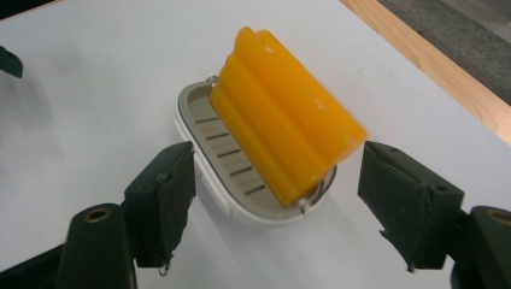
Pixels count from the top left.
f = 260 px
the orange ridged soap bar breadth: 6.9 cm.
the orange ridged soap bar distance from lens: 16.5 cm.
